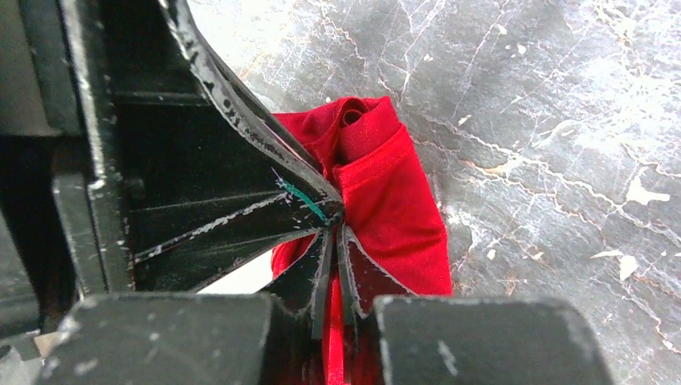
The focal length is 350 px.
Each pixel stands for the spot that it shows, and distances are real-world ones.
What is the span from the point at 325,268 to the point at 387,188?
0.051 metres

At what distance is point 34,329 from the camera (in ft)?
0.235

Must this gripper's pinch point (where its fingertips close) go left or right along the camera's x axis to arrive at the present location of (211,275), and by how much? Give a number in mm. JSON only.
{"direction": "left", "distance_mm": 35}

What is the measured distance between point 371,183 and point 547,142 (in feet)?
0.215

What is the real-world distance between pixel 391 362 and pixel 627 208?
4.97 inches

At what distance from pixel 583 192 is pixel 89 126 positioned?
143 mm

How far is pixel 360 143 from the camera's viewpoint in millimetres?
133

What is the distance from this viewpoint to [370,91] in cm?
15.4

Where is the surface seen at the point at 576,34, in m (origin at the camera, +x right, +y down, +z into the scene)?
(0.084, -0.056, 0.121)

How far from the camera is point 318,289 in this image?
81 mm

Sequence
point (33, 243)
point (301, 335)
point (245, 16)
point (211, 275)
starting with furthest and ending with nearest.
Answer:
point (245, 16) > point (211, 275) > point (33, 243) > point (301, 335)

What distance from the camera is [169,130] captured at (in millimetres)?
72

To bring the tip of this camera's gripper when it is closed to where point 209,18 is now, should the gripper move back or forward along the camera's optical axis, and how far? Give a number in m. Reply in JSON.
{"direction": "forward", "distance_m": 0.043}

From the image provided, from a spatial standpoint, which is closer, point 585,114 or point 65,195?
point 65,195

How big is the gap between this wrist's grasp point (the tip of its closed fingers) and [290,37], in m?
0.099

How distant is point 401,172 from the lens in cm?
13.5

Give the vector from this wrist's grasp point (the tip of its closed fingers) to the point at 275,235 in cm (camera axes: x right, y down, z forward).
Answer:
(-1.9, -0.3, -3.8)

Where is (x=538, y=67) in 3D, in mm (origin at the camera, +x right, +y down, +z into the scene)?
(73, -46, 127)

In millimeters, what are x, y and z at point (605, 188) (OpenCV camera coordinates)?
(92, -2, 119)

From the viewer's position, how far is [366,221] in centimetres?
14.2

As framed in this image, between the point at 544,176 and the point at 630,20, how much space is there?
0.189 feet

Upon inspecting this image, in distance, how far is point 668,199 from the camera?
11.2 cm

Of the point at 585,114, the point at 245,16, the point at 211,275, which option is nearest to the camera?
the point at 211,275

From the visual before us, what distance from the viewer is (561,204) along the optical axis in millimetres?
124

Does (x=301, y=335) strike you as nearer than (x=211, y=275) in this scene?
Yes

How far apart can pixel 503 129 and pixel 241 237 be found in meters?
0.103

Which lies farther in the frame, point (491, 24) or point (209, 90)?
point (491, 24)
